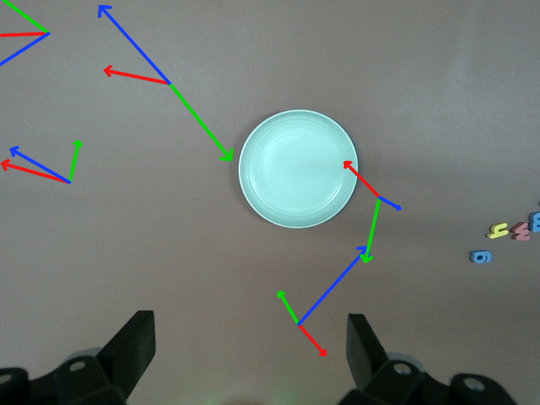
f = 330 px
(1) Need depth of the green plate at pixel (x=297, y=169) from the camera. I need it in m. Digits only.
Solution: 0.567
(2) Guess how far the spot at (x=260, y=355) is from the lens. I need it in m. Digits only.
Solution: 0.663
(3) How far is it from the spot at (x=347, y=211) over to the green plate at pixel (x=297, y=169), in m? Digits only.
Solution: 0.120
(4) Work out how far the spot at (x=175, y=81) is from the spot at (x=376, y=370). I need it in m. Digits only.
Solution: 0.535
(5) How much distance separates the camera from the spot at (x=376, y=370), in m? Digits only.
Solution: 0.112
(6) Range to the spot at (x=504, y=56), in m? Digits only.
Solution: 0.532
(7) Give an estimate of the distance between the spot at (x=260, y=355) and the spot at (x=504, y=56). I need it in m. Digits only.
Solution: 0.696
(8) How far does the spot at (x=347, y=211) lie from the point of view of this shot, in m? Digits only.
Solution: 0.591
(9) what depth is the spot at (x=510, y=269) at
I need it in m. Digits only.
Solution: 0.623
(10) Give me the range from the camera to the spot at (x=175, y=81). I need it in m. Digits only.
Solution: 0.535
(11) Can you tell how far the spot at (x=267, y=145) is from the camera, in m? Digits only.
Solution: 0.557
